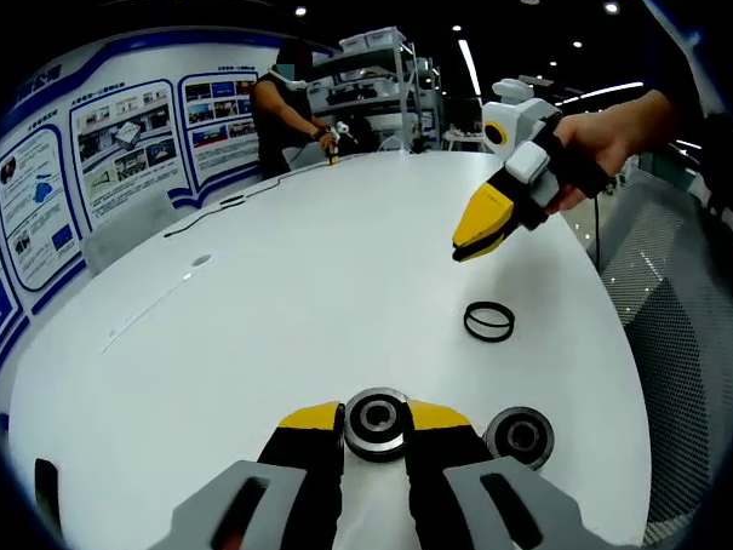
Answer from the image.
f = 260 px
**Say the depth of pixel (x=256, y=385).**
About 16.8 centimetres

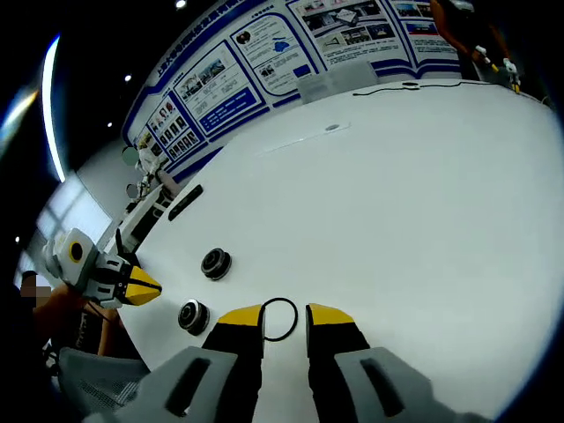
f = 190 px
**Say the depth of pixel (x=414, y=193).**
About 17.5 centimetres

